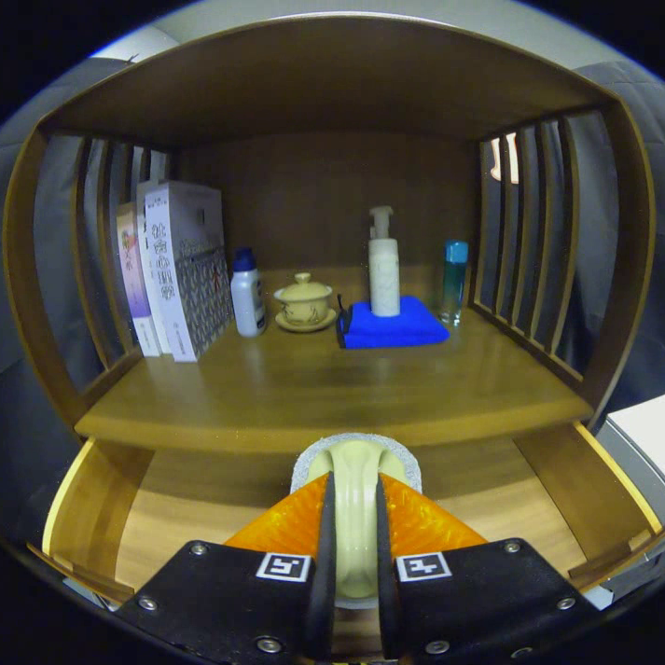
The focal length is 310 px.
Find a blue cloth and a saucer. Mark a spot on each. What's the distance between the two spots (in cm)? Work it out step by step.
Blue cloth: at (392, 326), depth ≈ 40.6 cm
Saucer: at (309, 327), depth ≈ 42.5 cm
Difference in the image plane ≈ 11.4 cm
Depth difference = 42.5 - 40.6 = 1.9 cm
Distance = sqrt(difference in the image plane^2 + depth difference^2) = sqrt(11.4^2 + 1.9^2) = 11.6 cm
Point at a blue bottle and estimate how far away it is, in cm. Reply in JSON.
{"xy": [455, 275], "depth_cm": 43.6}
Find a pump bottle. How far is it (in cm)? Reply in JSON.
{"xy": [385, 266], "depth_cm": 43.1}
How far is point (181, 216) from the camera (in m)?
0.298
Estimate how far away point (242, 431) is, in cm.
24.0
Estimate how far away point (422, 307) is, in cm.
48.4
